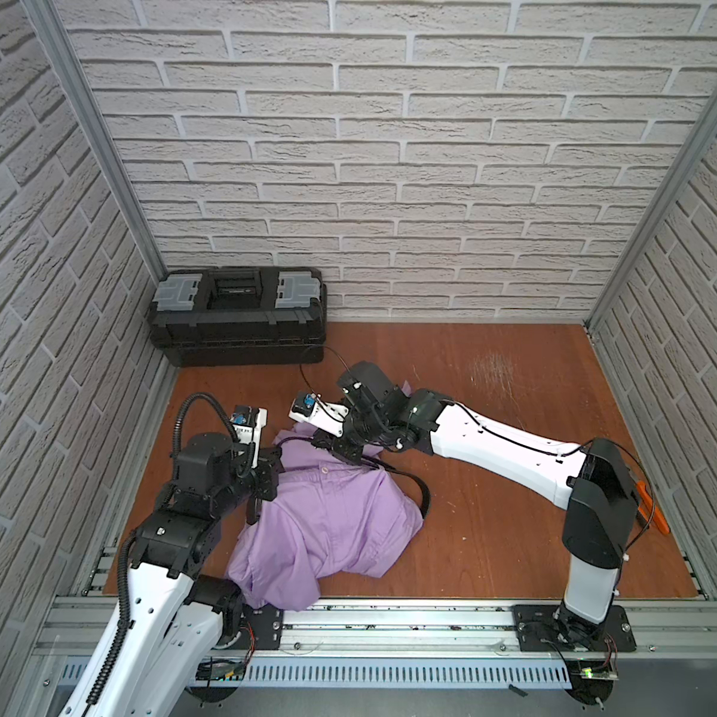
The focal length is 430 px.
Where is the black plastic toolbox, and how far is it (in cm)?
(199, 316), 99.5 cm
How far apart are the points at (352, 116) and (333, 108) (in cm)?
3.9
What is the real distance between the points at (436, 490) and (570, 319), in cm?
70.2
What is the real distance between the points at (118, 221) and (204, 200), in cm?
19.2
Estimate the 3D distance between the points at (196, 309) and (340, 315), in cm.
41.3
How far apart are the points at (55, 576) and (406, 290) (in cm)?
98.2
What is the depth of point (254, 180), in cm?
95.8
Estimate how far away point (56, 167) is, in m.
0.77
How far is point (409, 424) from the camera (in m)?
0.58
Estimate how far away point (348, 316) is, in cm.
126.3
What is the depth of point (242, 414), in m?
0.64
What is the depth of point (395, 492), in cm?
81.6
